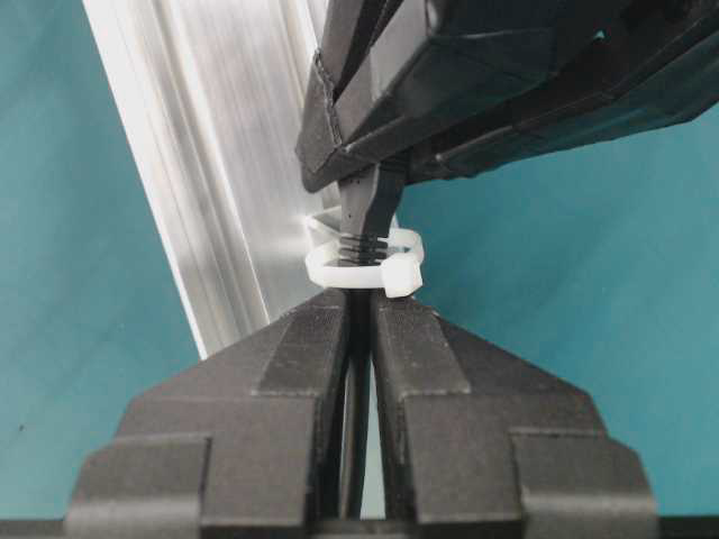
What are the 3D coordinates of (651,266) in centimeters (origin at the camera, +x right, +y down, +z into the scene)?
(10.6, -0.5, 26.1)

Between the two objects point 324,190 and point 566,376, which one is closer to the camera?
point 324,190

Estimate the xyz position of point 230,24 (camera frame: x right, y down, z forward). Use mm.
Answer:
(-30, -62, 177)

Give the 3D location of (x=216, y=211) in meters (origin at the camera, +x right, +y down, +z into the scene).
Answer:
(-0.035, -0.017, 0.185)

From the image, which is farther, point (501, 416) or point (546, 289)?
point (546, 289)

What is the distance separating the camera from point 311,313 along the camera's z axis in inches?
5.12

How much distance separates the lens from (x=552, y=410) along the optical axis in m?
0.082

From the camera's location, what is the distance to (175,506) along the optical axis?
0.225 ft

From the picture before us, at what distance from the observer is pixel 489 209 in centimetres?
23.7

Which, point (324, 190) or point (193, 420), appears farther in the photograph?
point (324, 190)

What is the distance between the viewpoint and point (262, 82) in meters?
0.182

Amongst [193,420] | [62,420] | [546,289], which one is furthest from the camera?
[546,289]

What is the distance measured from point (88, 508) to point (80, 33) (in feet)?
0.510

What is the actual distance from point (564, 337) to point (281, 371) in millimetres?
179

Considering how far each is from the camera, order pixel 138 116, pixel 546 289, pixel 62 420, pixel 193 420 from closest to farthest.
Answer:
pixel 193 420 → pixel 138 116 → pixel 62 420 → pixel 546 289

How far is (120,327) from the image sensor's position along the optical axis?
0.208m

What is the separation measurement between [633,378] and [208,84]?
0.186m

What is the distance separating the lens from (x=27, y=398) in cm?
20.5

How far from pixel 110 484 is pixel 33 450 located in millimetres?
157

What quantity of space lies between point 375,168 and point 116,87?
0.068m

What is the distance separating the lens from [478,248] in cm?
23.9

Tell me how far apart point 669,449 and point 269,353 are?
0.743 ft

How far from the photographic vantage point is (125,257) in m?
0.205
